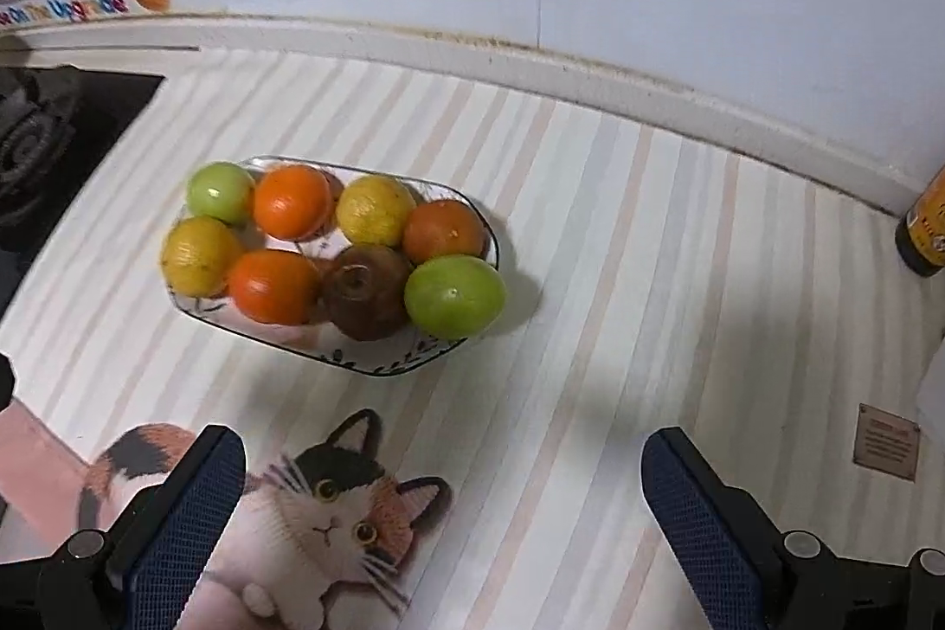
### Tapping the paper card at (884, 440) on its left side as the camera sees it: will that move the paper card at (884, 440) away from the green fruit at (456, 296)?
yes

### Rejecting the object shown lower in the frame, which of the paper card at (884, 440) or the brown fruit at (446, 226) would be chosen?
the brown fruit

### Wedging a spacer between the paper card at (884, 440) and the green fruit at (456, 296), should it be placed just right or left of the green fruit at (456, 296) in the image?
right

